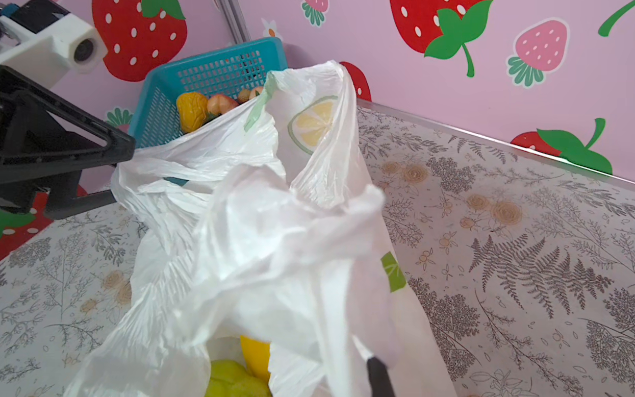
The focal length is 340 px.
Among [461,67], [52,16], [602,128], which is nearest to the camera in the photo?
[52,16]

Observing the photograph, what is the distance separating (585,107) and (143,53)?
788mm

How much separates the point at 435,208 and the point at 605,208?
0.224m

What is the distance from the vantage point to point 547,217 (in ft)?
1.388

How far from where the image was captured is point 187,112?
699 millimetres

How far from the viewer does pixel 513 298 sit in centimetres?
37.2

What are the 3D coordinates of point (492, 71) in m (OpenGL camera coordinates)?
(0.273, 0.184, -0.491)

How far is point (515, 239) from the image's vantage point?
1.364 ft

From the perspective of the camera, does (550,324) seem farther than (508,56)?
No

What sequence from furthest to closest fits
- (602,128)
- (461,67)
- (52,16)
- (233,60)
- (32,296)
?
(233,60), (32,296), (461,67), (602,128), (52,16)

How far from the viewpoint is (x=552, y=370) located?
0.320 meters

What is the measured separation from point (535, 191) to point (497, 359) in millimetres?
236

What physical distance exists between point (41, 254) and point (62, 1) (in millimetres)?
382

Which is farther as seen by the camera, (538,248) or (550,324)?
(538,248)

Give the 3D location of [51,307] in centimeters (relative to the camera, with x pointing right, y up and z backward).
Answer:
(-35.7, -13.9, -53.4)

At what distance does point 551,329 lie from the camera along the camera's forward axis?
34.1cm

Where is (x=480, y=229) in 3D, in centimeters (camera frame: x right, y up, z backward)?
(22.2, -3.9, -43.7)

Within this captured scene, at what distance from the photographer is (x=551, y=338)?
1.103 ft

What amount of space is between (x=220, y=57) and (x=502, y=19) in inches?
21.01

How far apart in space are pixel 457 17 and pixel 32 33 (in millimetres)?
482

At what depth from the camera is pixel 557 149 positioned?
1.613ft

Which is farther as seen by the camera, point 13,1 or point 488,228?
point 13,1

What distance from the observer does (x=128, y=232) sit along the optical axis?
0.596 m
